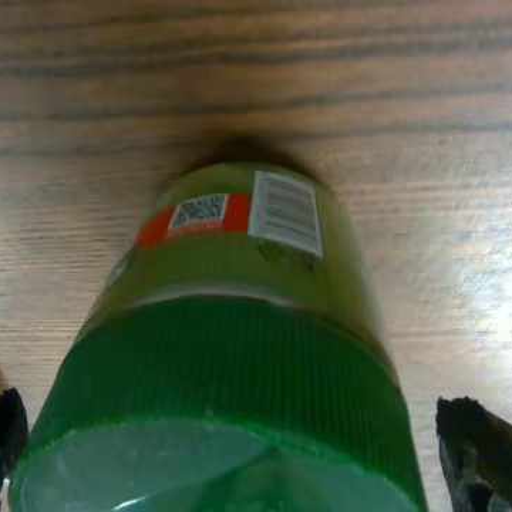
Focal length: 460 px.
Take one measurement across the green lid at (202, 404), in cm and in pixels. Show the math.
True size ≈ 5.5 cm
Edge pixels: (46, 404), (404, 404)
Apparent size = 404 - 46 = 358 px
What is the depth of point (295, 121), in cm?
11.8
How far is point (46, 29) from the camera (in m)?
0.113
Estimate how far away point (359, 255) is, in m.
0.110
